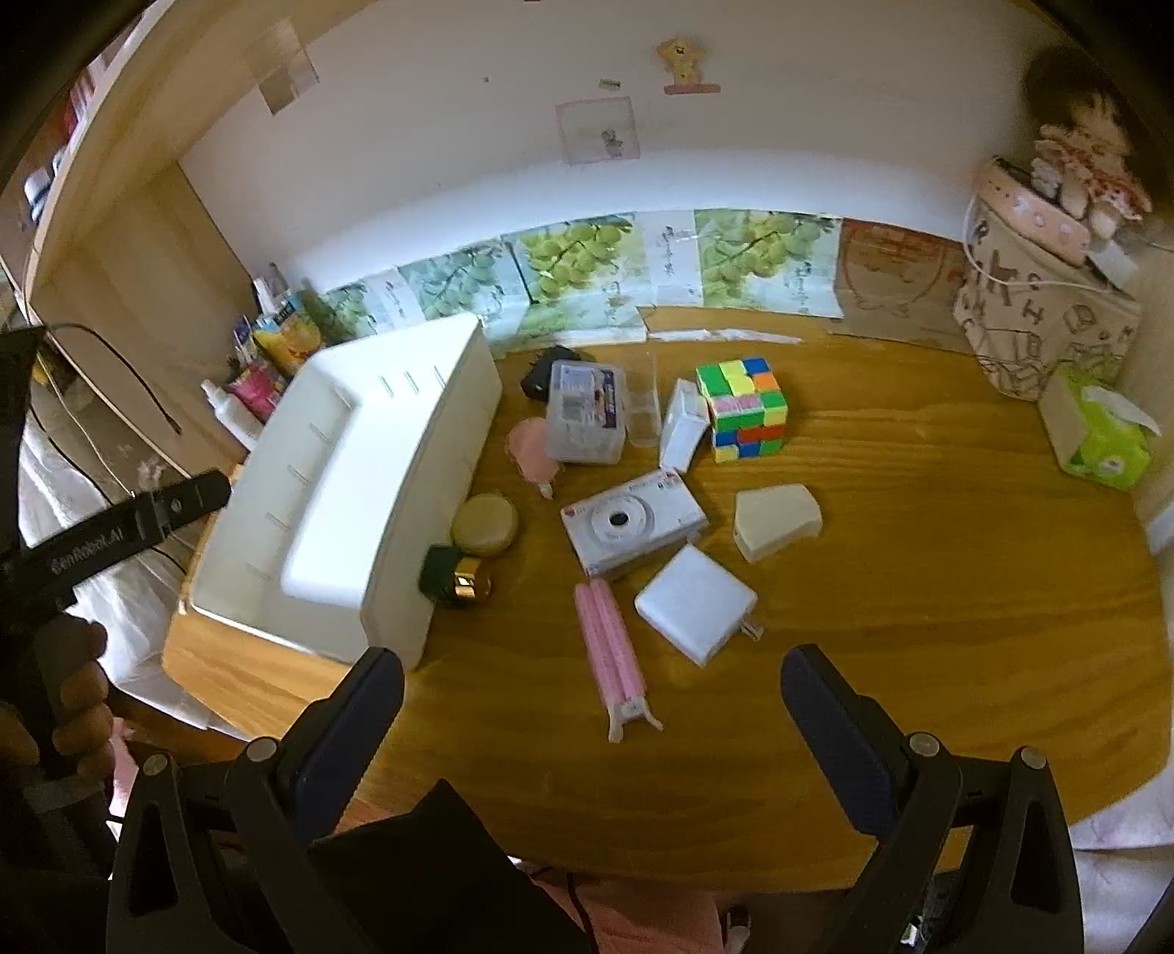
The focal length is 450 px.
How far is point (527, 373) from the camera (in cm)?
45.1
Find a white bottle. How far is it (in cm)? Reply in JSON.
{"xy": [230, 409], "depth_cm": 46.5}
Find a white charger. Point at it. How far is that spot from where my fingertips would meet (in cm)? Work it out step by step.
Where the fingertips would meet: at (598, 644), depth: about 12.9 cm
White charger: at (695, 601), depth: about 26.6 cm
Forward = object depth - fingertip depth = 26.6 - 12.9 = 13.7 cm
Right of the fingertips: about 5.9 cm
Down from the fingertips: about 1.3 cm
Straight-line distance = sqrt(forward^2 + right^2 + down^2) = sqrt(13.7^2 + 5.9^2 + 1.3^2) = 15.0 cm
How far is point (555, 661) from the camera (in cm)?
29.6
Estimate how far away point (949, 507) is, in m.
0.28
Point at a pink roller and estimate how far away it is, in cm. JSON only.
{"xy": [605, 634], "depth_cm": 28.1}
